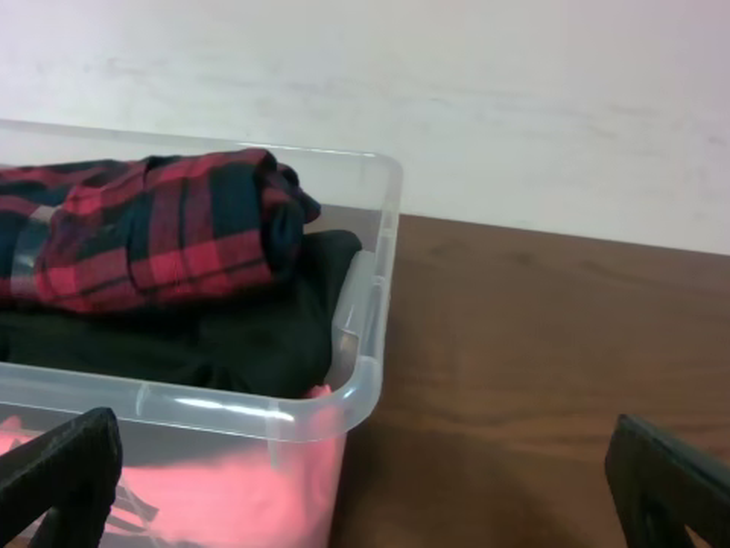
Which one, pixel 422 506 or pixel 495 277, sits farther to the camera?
pixel 495 277

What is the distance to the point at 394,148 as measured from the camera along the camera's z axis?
584 mm

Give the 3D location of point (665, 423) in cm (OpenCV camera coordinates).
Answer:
(20.9, 10.4, 34.1)

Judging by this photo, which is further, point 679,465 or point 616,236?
point 616,236

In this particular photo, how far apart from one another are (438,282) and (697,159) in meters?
0.33

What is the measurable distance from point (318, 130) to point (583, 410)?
16.29 inches

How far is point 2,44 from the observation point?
23.35 inches

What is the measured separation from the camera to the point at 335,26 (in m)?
0.53

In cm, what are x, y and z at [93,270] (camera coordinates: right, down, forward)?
(-12.2, -0.2, 22.1)

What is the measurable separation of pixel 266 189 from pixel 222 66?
405 mm

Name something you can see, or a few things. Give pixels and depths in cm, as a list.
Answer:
- pink cloth (262, 480): 19.6 cm
- plaid garment (95, 221): 22.8 cm

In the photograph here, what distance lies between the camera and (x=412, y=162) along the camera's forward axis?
0.59 meters

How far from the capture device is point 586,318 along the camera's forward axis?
0.45 m

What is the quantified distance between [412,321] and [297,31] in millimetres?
347

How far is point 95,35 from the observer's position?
1.872 ft

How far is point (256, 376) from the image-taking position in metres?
0.21

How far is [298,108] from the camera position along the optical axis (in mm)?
576

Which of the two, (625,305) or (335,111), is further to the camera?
(335,111)
